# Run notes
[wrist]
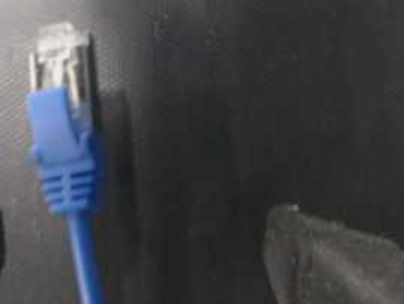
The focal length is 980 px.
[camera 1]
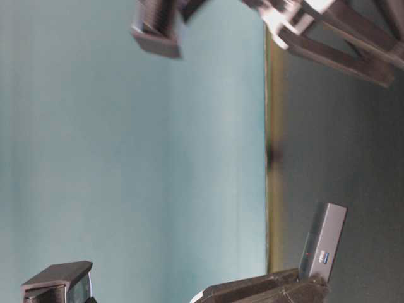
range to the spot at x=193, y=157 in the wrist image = 193mm.
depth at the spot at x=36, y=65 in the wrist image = 189mm.
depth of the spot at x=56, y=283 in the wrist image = 188mm.
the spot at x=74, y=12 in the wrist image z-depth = 203mm.
